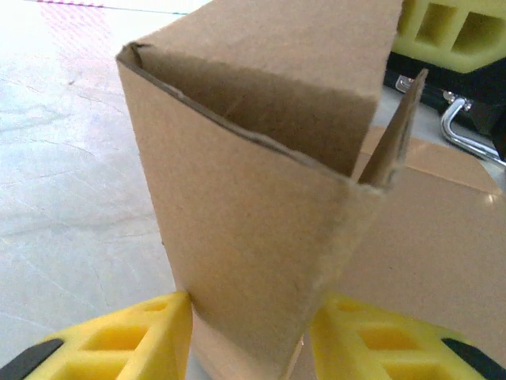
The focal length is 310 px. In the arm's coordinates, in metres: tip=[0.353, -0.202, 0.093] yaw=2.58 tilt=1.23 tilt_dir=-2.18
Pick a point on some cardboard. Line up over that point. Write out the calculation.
Cardboard: at (238, 134)
Where the gripper would land: (251, 308)
Error right in the image ≈ -0.011 m
Error up in the image ≈ -0.002 m
Image right, in the arm's axes = (cos(yaw), sin(yaw)) = (cos(2.58), sin(2.58)) = (-0.846, 0.533)
Image up, in the arm's axes = (-sin(yaw), cos(yaw)) = (-0.533, -0.846)
Move = error right × image right + error up × image up = -0.011 × (-0.846, 0.533) + (-0.002) × (-0.533, -0.846) = (0.010, -0.004) m
New position = tip + move = (0.353, -0.202) + (0.010, -0.004) = (0.363, -0.206) m
Distance to move = √(0.010² + (-0.004)²) = 0.011 m
Already lined up (within 0.02 m)? 0.011 < 0.02, so yes
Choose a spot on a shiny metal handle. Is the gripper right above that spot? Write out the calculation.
Shiny metal handle: at (487, 153)
Where the gripper would land: (251, 308)
Error right in the image ≈ 0.222 m
Error up in the image ≈ 0.176 m
Image right, in the arm's axes = (cos(yaw), sin(yaw)) = (cos(2.58), sin(2.58)) = (-0.846, 0.533)
Image up, in the arm's axes = (-sin(yaw), cos(yaw)) = (-0.533, -0.846)
Move = error right × image right + error up × image up = 0.222 × (-0.846, 0.533) + 0.176 × (-0.533, -0.846) = (-0.282, -0.031) m
New position = tip + move = (0.353, -0.202) + (-0.282, -0.031) = (0.071, -0.233) m
Distance to move = √((-0.282)² + (-0.031)²) = 0.284 m
Lined up (within 0.02 m)? 0.284 ≥ 0.02, so no
